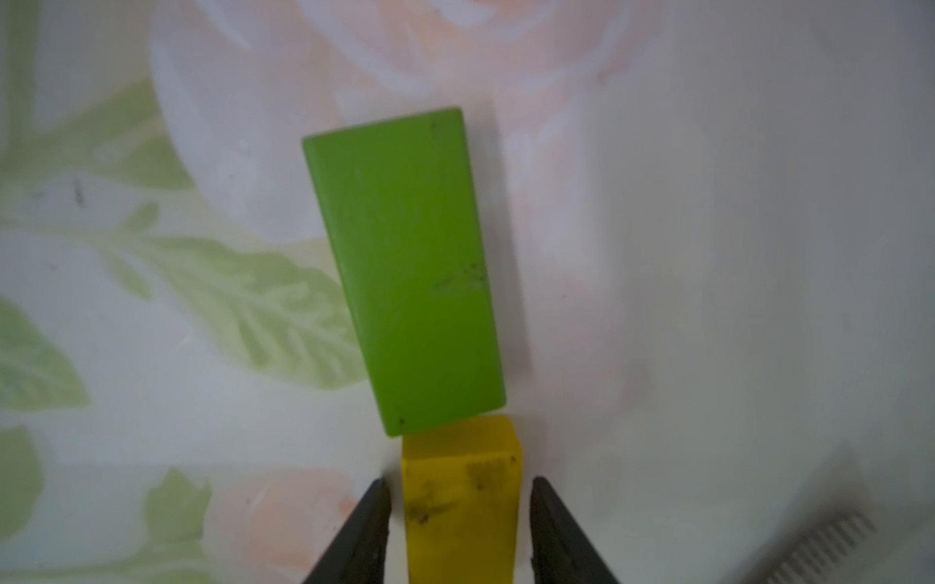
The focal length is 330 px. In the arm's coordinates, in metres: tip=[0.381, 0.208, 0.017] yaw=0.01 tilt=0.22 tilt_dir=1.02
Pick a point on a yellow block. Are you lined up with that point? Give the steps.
Yellow block: at (461, 505)
Spot straight below the gripper: (460, 491)
Offset right in the picture ≈ -0.001 m
Offset up in the picture ≈ 0.004 m
Picture right, in the arm's axes = (cos(yaw), sin(yaw)) = (cos(0.01), sin(0.01)) = (1.000, 0.010)
Picture up, in the arm's axes = (-sin(yaw), cos(yaw)) = (-0.010, 1.000)
Move = offset right * picture right + offset up * picture up = -0.001 * (1.000, 0.010) + 0.004 * (-0.010, 1.000) = (-0.001, 0.004) m
Goal = tip + move = (0.381, 0.208) + (-0.001, 0.004) = (0.380, 0.212) m
Distance to move = sqrt((-0.001)^2 + 0.004^2) = 0.004 m
Lined up (within 0.02 m)? 0.004 < 0.02, so yes
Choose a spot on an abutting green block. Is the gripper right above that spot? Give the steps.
Abutting green block: at (404, 273)
Spot straight below the gripper: (460, 491)
Offset right in the picture ≈ -0.013 m
Offset up in the picture ≈ 0.061 m
Picture right, in the arm's axes = (cos(yaw), sin(yaw)) = (cos(0.01), sin(0.01)) = (1.000, 0.010)
Picture up, in the arm's axes = (-sin(yaw), cos(yaw)) = (-0.010, 1.000)
Move = offset right * picture right + offset up * picture up = -0.013 * (1.000, 0.010) + 0.061 * (-0.010, 1.000) = (-0.014, 0.061) m
Goal = tip + move = (0.381, 0.208) + (-0.014, 0.061) = (0.367, 0.269) m
Distance to move = sqrt((-0.014)^2 + 0.061^2) = 0.063 m
Lined up (within 0.02 m)? 0.063 >= 0.02, so no
